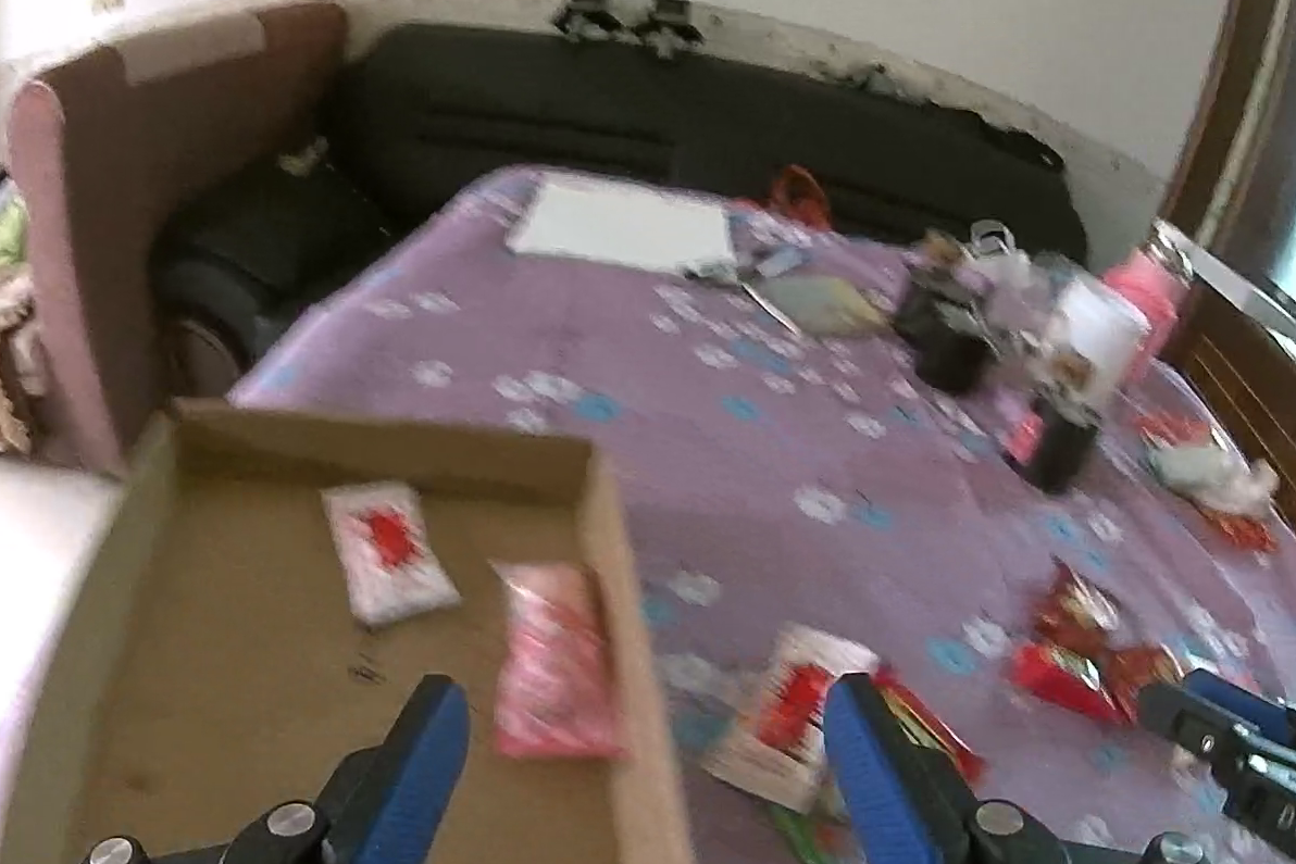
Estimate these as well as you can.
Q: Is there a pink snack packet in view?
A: yes
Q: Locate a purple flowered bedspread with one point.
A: <787, 450>
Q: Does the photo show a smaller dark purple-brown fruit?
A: no
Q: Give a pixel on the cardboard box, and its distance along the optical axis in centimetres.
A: <635, 646>, 22.3 centimeters
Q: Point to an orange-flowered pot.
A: I can't tell, because I don't see any orange-flowered pot.
